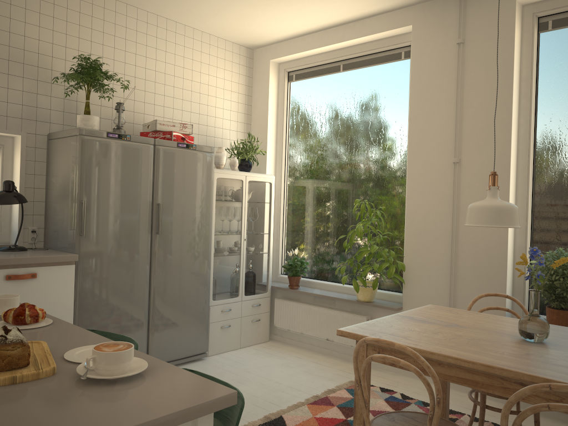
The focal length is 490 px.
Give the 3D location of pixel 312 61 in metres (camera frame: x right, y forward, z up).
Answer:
(0.27, 4.73, 1.42)

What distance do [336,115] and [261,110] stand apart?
835 mm

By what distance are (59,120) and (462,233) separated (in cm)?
307

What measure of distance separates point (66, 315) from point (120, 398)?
2390 mm

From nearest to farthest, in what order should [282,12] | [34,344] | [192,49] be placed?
[34,344] < [282,12] < [192,49]

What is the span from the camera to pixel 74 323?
3233 millimetres

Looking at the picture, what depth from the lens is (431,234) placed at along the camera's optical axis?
372cm

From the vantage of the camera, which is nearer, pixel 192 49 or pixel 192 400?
pixel 192 400

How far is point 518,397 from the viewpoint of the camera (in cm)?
138

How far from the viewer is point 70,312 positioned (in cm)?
317

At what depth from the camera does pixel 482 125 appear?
3.48 meters

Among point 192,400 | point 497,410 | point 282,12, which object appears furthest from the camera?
point 282,12

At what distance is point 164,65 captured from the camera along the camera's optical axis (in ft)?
14.1

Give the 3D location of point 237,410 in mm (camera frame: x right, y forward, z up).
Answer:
(-130, 1361, -556)

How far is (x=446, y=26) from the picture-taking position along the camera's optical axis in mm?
3676

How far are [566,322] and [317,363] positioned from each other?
1.90 m

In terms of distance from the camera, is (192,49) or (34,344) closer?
(34,344)

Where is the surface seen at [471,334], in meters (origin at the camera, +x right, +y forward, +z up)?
(0.81, 2.12, -0.54)

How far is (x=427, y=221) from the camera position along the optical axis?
3740 mm

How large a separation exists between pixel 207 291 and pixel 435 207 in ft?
6.33

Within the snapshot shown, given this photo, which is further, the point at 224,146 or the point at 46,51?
the point at 224,146

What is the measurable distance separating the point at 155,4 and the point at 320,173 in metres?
2.03

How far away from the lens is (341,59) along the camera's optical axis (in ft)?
14.8
